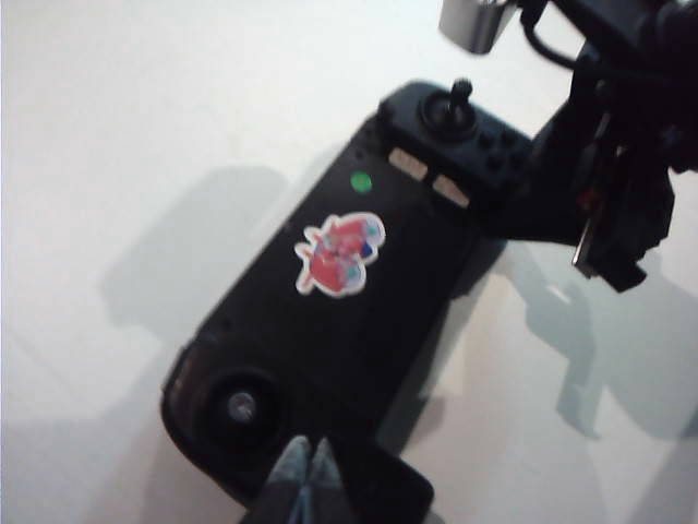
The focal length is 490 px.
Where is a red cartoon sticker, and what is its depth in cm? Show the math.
Position in the image: (340, 250)
Opposite edges: (297, 254), (377, 254)
Size in pixels = 377 - 297 = 80 px
Actual size ≈ 3.5 cm
Depth = focal length × actual size / size in pixels = 490 × 3.5 / 80 = 21.4 cm
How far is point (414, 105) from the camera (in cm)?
24.5
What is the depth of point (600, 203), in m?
0.18
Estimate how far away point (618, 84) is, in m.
0.18
